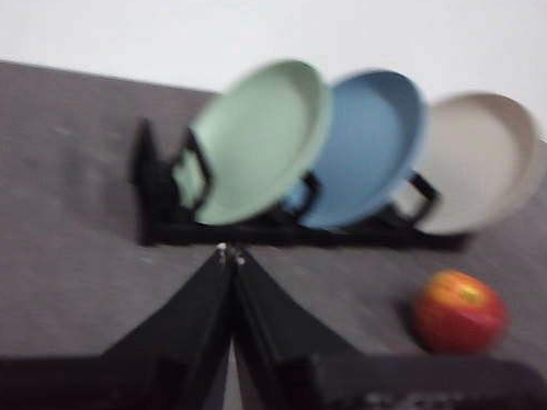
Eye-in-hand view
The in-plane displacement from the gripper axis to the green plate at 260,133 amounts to 1.3 inches to the right and 3.5 inches down.
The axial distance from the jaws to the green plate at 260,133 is 15.8 inches.
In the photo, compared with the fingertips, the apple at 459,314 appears lower.
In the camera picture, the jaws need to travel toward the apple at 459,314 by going down.
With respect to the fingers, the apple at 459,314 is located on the right.
